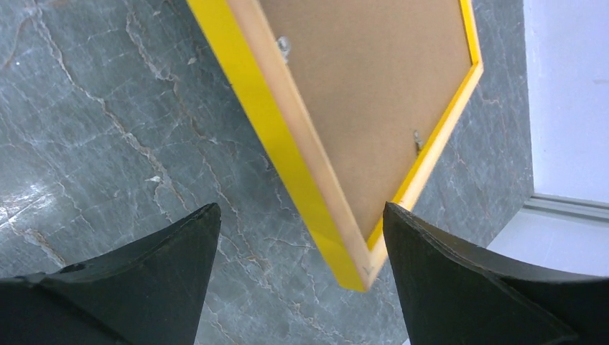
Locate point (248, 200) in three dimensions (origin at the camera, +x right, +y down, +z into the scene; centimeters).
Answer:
(-4.1, 2.0, 23.5)

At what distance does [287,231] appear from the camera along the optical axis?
25.8 cm

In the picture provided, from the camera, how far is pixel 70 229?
0.568 ft

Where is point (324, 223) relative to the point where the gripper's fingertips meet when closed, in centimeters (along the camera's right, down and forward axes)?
(1.1, 0.7, 0.2)

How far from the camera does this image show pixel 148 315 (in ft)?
0.27

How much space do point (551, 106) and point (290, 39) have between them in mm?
544

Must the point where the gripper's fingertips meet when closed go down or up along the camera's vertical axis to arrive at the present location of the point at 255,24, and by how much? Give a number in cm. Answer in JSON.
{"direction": "up", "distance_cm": 7.3}

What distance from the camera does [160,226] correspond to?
0.20 meters

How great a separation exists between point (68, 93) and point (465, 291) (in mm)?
202

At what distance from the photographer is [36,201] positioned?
163 millimetres

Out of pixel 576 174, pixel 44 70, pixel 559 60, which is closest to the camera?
pixel 44 70

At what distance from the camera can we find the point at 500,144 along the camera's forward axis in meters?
0.46

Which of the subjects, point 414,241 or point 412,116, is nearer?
point 414,241

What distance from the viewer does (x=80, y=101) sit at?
0.556 ft

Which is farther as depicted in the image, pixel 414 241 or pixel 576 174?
pixel 576 174

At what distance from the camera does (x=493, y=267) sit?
71 mm

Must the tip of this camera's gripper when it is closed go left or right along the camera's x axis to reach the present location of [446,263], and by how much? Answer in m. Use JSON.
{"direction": "right", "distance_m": 0.040}

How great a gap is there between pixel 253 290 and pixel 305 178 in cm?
14.4

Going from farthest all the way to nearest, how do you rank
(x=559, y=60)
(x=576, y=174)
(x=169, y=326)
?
1. (x=576, y=174)
2. (x=559, y=60)
3. (x=169, y=326)

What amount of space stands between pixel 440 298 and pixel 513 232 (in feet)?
1.84

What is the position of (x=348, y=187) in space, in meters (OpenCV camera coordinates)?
(0.025, 0.008, 0.172)

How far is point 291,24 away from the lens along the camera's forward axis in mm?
149

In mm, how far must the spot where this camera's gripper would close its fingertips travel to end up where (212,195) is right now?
93

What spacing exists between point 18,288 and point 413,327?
11.0 cm

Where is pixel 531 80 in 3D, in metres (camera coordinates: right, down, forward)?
(0.369, -0.151, 0.497)

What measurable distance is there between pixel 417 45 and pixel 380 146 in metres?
0.11

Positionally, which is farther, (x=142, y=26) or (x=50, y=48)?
(x=142, y=26)
